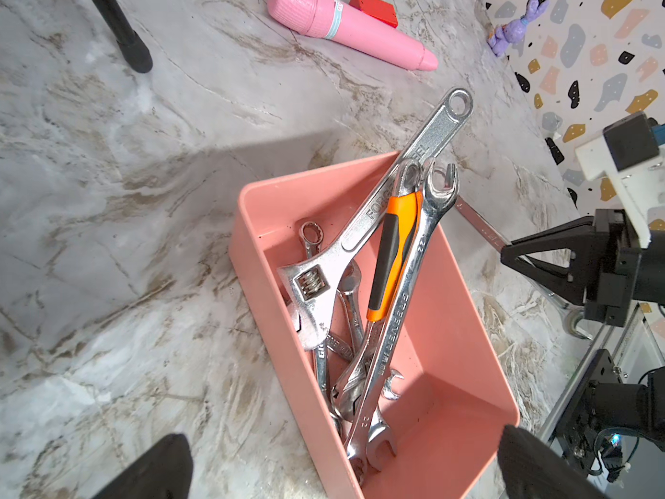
From where this photo was taken, how far away is the steel tools at column 324, row 273? Give it in inches. Answer in a sentence. The steel tools at column 324, row 273 is at a depth of 9.9 in.
Any idea how far the floor at column 41, row 263 is from the steel tools at column 324, row 273? Give it in inches. Answer in a sentence. The real-world distance between the floor at column 41, row 263 and the steel tools at column 324, row 273 is approximately 7.0 in.
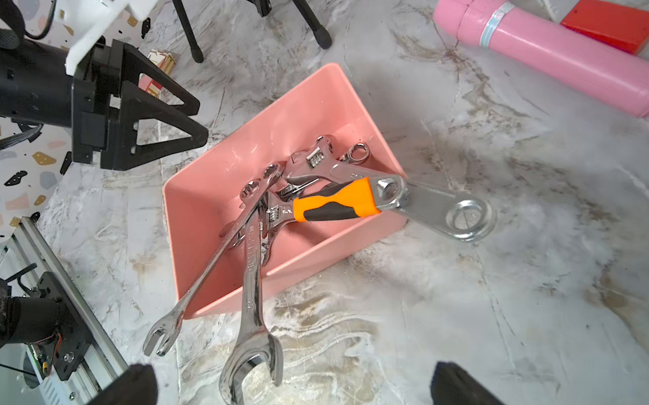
From where this photo was taken, how far away is the orange-handled adjustable wrench at column 335, row 205? Give it in inches. Answer in a sentence. The orange-handled adjustable wrench at column 335, row 205 is at a depth of 9.4 in.
Any idea how far the orange-handled adjustable wrench at column 335, row 205 is from pixel column 294, row 237? Give it in inches. Answer in a sentence. The real-world distance between the orange-handled adjustable wrench at column 335, row 205 and pixel column 294, row 237 is approximately 4.2 in.
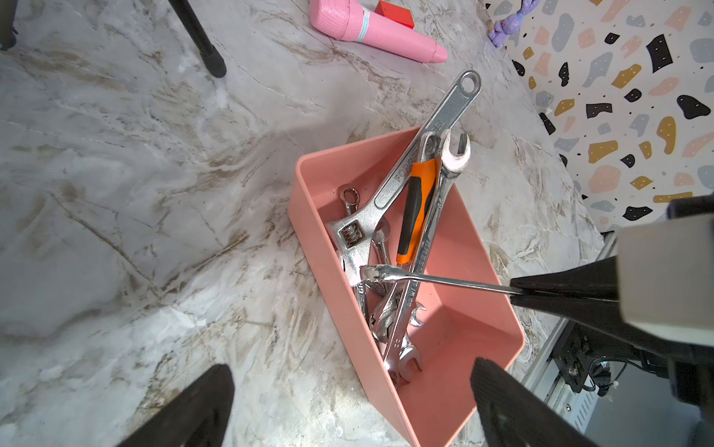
From where this photo was taken, how far away is pixel column 432, row 295? Give it in inches. Answer in a sentence. Pixel column 432, row 295 is at a depth of 12.4 in.
Any idea how far pixel column 520, row 136 is from the long adjustable wrench at column 405, row 170? Give it in inches. Answer in a sentence. The real-world distance between pixel column 520, row 136 and the long adjustable wrench at column 405, row 170 is approximately 16.0 in.
